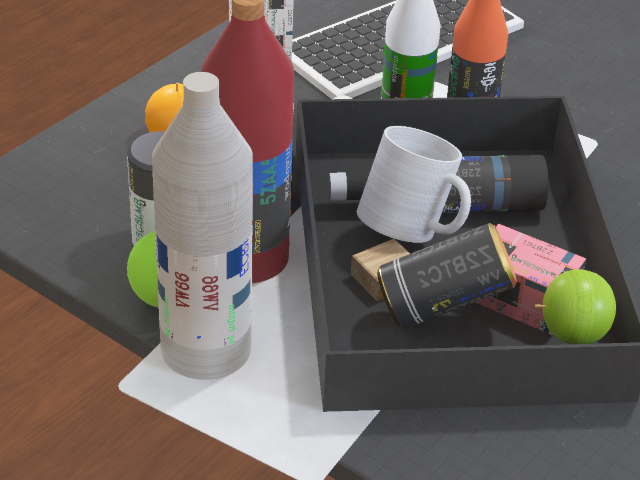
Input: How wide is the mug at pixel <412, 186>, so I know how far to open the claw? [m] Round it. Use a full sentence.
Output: In reality, the mug at pixel <412, 186> is 0.1 m wide.
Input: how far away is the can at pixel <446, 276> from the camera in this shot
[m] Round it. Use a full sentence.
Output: From the lens, the can at pixel <446, 276> is about 1.4 m away.
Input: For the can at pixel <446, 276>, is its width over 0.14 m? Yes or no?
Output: no
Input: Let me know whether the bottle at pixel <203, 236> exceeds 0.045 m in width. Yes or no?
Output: yes
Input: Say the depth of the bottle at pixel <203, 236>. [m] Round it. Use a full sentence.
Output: The bottle at pixel <203, 236> has a depth from the camera of 1.3 m.
